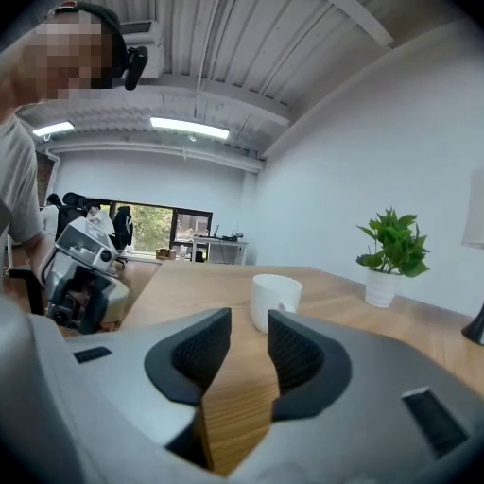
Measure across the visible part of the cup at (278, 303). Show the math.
Actual size ≈ 7.0 cm
Endpoints: (250, 303), (298, 303)
Apparent size = 298 - 250 = 48 px
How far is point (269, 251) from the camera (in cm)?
230.1
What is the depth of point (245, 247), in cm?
276.3
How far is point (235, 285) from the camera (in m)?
0.397
